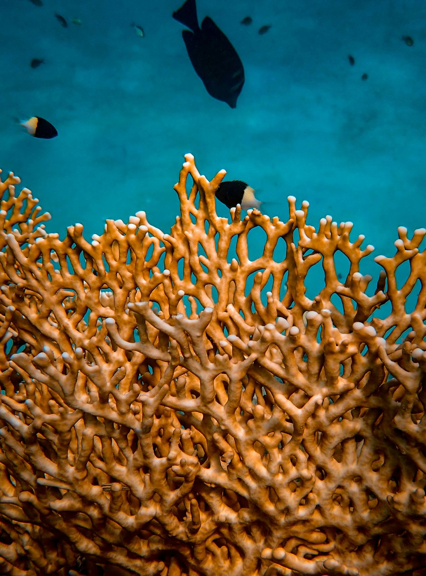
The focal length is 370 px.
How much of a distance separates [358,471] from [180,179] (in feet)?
6.05

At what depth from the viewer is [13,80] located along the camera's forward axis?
687 inches

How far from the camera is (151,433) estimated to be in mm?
1955

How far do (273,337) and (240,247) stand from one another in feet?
2.53

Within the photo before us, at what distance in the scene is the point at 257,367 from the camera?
1.84 m

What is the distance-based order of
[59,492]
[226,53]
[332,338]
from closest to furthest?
1. [332,338]
2. [59,492]
3. [226,53]

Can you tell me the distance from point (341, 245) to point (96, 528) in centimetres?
202

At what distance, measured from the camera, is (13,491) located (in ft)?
7.23

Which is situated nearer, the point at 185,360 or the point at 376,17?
the point at 185,360

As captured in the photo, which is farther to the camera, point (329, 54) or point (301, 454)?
point (329, 54)

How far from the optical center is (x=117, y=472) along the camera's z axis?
1871mm

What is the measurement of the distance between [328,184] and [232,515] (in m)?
25.8

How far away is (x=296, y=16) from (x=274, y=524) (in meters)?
18.4

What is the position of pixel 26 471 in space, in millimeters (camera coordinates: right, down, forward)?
(-1042, 1023, 2059)

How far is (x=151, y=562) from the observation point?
6.75ft

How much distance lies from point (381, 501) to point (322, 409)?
0.50m

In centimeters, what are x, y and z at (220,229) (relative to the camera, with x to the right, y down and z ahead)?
(4, -35, 222)

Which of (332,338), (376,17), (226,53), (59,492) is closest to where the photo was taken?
(332,338)

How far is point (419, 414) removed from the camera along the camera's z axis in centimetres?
187

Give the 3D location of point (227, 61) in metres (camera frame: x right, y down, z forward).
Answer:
(0.43, -6.56, 10.66)

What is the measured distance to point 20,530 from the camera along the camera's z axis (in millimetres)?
2287

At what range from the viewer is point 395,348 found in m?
1.90

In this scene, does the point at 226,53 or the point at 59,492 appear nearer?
the point at 59,492
